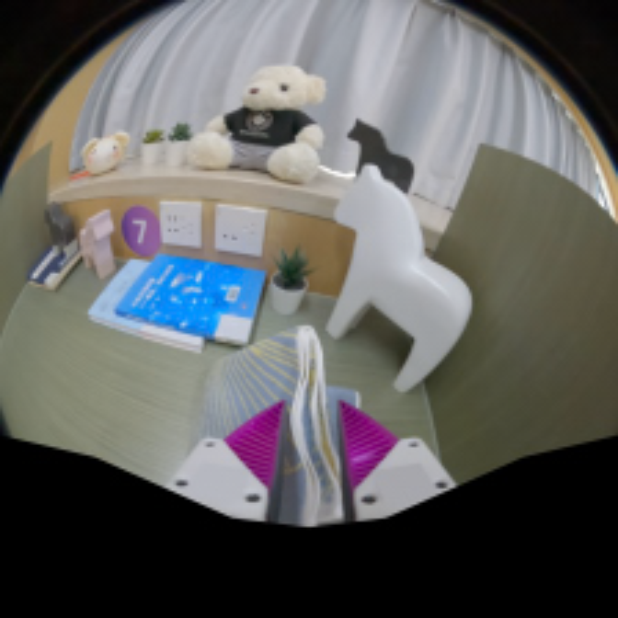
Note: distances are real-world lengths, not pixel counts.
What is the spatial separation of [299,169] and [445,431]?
1.481 feet

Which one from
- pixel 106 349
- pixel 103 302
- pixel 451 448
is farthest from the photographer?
pixel 103 302

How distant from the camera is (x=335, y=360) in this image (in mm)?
370

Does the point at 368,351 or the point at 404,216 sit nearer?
the point at 404,216

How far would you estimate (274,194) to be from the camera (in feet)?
1.150

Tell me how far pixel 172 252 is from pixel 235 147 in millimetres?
239

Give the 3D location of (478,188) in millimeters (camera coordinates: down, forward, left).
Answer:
(-185, 268, -262)

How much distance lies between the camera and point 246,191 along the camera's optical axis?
347 millimetres

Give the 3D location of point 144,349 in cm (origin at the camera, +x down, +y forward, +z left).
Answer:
(6.1, 29.7, 24.8)

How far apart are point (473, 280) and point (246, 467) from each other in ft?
1.144

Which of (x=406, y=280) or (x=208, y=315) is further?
(x=208, y=315)

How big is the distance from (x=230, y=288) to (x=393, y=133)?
0.738 meters

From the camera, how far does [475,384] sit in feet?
0.800

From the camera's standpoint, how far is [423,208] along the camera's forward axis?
587 millimetres

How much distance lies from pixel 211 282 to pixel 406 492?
406 mm

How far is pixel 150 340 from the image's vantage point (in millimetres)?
310

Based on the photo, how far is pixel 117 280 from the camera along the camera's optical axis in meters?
0.359

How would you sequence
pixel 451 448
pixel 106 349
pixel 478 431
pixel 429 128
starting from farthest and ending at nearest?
pixel 429 128, pixel 106 349, pixel 451 448, pixel 478 431

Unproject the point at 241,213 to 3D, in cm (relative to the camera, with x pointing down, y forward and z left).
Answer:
(-15.5, 36.5, 11.2)

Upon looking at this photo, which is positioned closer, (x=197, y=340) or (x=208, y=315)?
(x=197, y=340)

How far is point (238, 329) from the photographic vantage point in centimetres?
33.5

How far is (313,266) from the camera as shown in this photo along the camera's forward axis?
0.437m

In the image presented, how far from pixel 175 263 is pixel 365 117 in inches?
24.23
